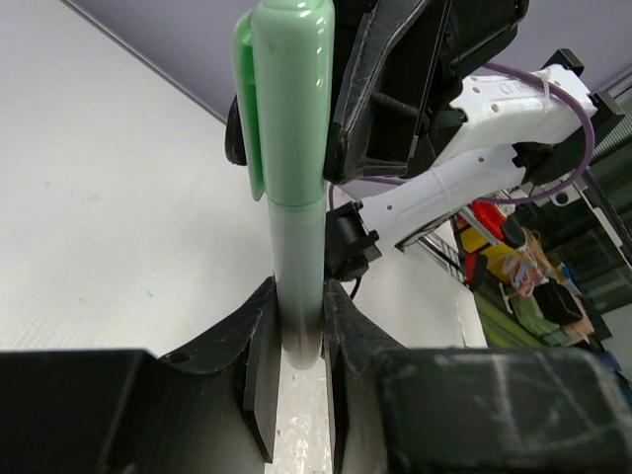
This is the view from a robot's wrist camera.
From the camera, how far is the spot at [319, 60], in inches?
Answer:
3.5 in.
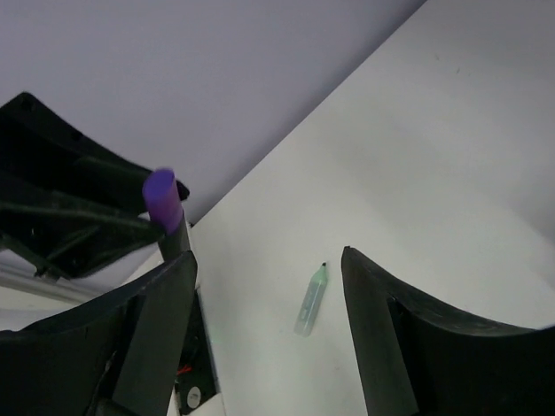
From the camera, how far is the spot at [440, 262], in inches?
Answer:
15.4 in.
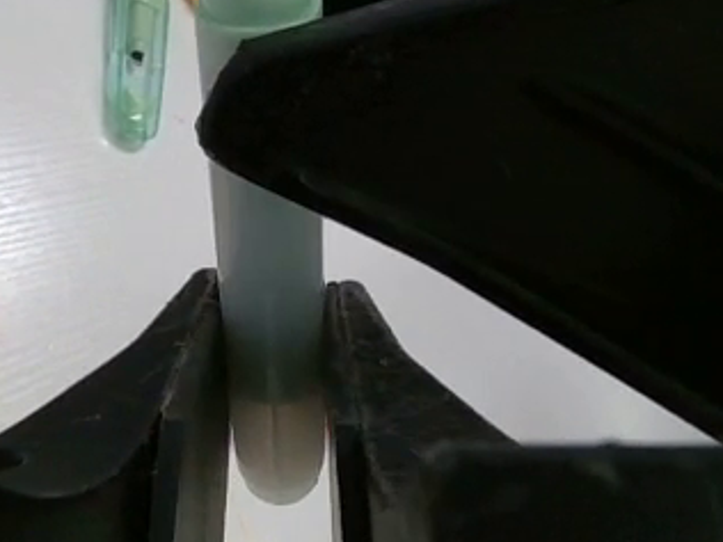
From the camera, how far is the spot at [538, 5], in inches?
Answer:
3.3 in.
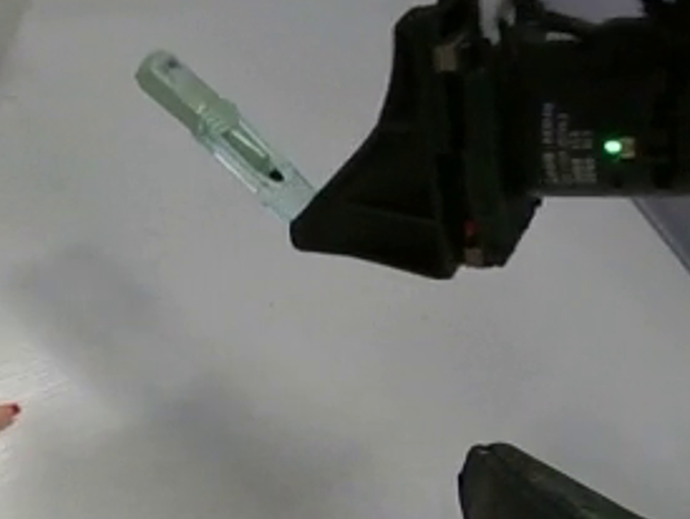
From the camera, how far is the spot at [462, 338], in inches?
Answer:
24.3 in.
